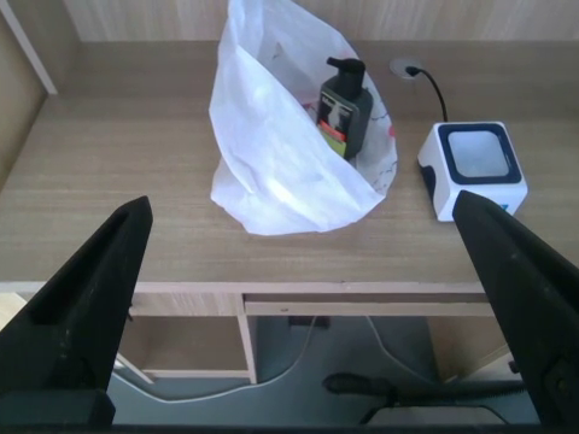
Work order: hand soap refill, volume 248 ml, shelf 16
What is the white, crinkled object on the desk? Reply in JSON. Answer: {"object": "plastic bag"}
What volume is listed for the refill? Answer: The listed volume is 248 ml.
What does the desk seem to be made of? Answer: Wood or wood laminate
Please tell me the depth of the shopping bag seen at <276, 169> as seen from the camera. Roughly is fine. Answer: 42 centimeters
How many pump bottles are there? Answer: There is one pump bottle.
